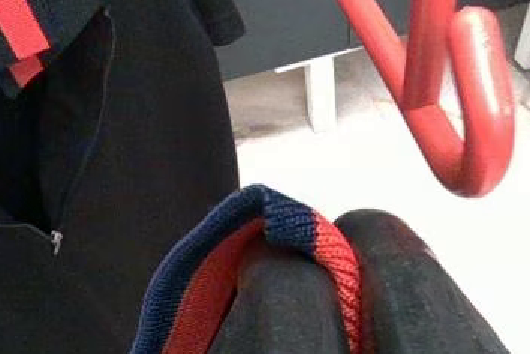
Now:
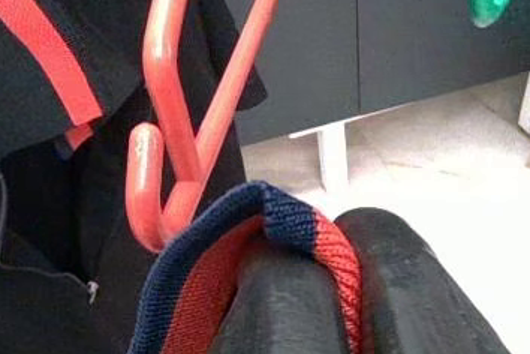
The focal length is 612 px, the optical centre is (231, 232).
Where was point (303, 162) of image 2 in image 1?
[289, 99]
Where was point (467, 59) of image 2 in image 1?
out of view
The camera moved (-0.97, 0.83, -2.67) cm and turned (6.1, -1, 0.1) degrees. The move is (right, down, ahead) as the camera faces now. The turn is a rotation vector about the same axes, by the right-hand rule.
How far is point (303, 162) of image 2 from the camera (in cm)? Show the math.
Same point in image 1: (289, 99)
Lens distortion: small
Without the rotation = (289, 99) rotated by (-6.1, 1, -0.1) degrees = (299, 166)
Parallax in x = 299 - 303 = -4 px, too small to triangulate
Depth ≈ 115.9 cm
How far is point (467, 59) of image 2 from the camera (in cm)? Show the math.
Same point in image 1: out of view, so can't triangulate
Depth ≈ 86.5 cm
